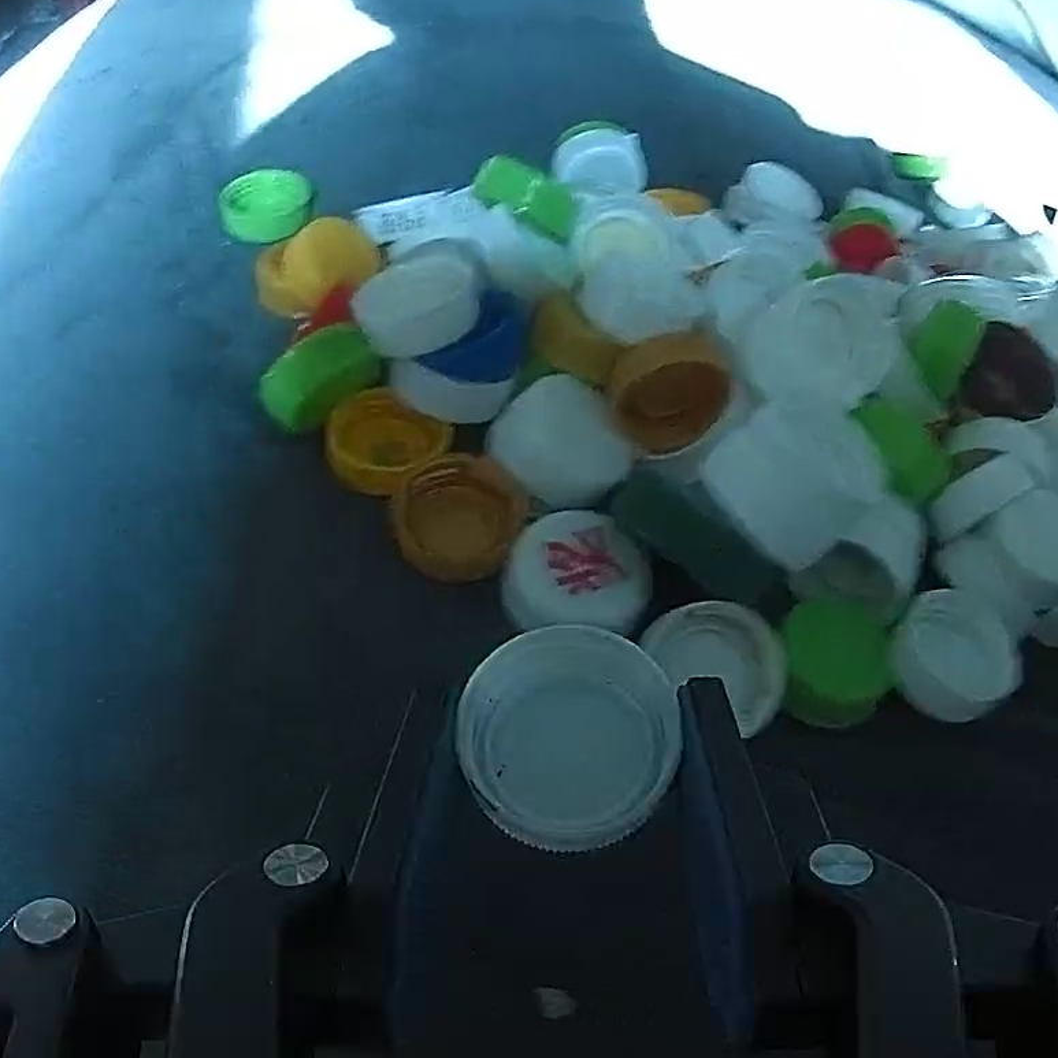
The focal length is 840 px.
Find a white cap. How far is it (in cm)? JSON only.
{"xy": [568, 757], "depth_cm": 11.3}
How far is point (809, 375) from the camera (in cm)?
18.9
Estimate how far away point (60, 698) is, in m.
0.154
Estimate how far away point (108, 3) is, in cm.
37.1
